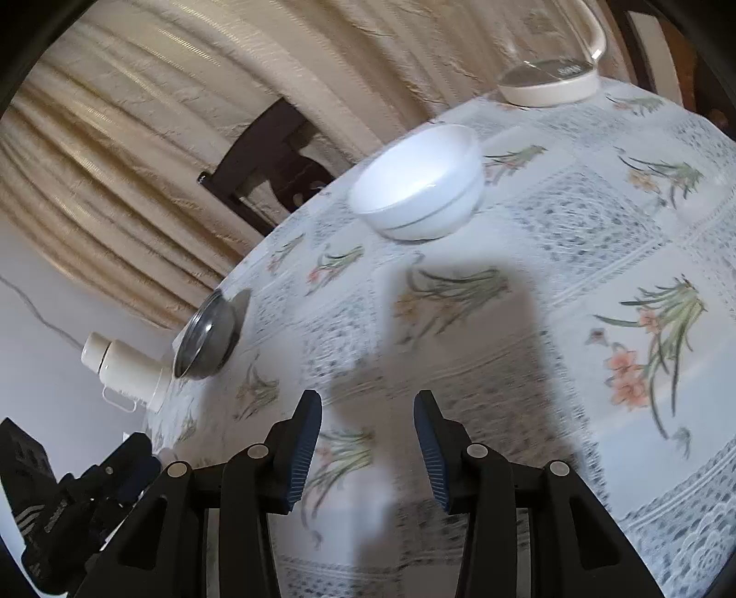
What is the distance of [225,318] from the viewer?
0.333m

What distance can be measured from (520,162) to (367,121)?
39.8cm

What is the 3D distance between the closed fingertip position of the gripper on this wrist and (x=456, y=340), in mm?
61

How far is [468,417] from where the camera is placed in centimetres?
12.8

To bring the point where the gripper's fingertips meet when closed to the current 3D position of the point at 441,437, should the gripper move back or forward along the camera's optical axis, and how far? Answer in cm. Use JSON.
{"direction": "back", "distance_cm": 4.5}

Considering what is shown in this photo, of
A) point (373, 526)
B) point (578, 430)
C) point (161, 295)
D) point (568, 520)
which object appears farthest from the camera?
point (161, 295)

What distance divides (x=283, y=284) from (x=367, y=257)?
0.470ft

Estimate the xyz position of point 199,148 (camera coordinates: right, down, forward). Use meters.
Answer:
(-0.462, -0.476, 0.559)

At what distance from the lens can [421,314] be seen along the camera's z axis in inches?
7.15

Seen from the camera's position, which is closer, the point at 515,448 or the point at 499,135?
the point at 515,448

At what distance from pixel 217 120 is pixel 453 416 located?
30.95 inches

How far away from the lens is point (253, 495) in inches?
2.29

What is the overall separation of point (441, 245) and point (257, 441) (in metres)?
0.223

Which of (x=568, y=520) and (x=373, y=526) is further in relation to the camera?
(x=373, y=526)

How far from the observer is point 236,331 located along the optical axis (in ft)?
1.225

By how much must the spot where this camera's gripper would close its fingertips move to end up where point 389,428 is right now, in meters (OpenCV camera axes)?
(0.010, 0.023, 0.024)

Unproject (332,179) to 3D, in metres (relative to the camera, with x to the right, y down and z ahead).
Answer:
(-0.094, -0.363, 0.643)

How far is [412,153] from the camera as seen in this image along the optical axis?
0.711 ft

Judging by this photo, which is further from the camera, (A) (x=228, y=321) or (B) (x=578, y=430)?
(A) (x=228, y=321)

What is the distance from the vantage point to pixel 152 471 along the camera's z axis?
16.8cm

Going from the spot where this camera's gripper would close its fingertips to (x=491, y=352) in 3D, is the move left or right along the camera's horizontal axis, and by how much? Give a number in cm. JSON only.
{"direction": "right", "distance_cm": 6.2}

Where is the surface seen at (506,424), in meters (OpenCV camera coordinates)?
(0.063, 0.047, 0.114)

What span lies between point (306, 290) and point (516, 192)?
0.226 meters

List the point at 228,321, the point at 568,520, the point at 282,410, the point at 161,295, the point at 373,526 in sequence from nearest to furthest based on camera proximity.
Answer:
the point at 568,520
the point at 373,526
the point at 282,410
the point at 228,321
the point at 161,295

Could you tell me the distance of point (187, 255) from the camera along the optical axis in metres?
0.751

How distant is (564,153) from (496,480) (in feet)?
0.807

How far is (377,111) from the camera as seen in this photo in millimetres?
442
